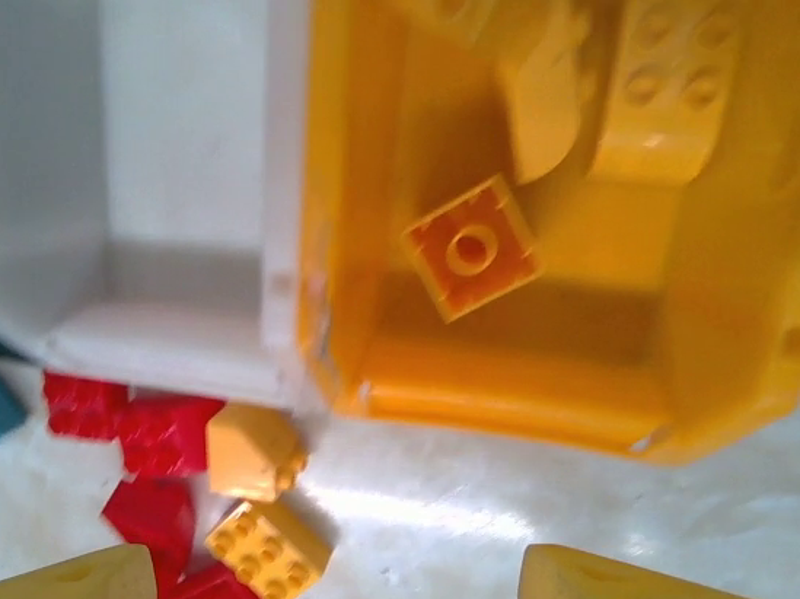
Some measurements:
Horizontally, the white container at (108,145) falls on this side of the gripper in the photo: left
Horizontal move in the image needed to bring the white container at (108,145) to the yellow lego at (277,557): right.
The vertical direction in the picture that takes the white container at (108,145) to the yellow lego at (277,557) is down.
